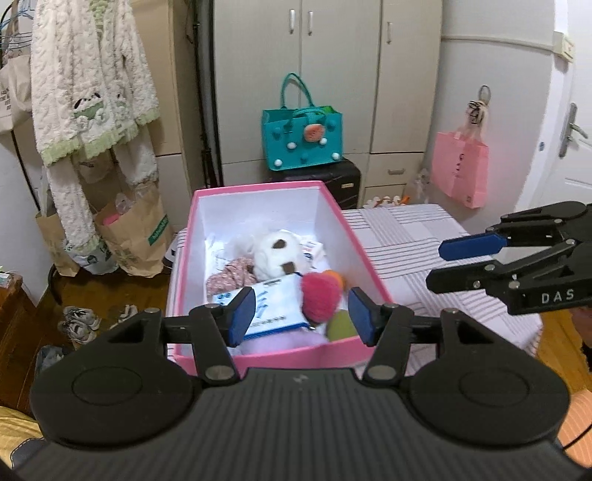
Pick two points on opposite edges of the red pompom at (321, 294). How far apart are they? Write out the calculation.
Actual span ≈ 6.4 cm
Edge pixels: (321, 272), (323, 323)
Apparent span = √((323 − 321)² + (323 − 272)²) = 51 px
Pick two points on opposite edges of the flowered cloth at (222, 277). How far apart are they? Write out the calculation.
Actual span ≈ 6.6 cm
Edge pixels: (206, 283), (250, 269)
Apparent span = √((250 − 206)² + (283 − 269)²) = 46 px
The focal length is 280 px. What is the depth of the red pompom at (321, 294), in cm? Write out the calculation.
Distance = focal length × actual span / apparent span = 280 × 6.4 / 51 = 35.1 cm
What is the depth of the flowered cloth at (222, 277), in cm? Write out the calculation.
Distance = focal length × actual span / apparent span = 280 × 6.6 / 46 = 40.2 cm
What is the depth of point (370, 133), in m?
1.22
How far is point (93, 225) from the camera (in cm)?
75.0
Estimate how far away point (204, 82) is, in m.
1.06
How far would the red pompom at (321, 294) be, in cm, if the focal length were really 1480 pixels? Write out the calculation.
Distance = focal length × actual span / apparent span = 1480 × 6.4 / 51 = 185.7 cm
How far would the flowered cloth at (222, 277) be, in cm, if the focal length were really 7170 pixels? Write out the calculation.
Distance = focal length × actual span / apparent span = 7170 × 6.6 / 46 = 1028.7 cm
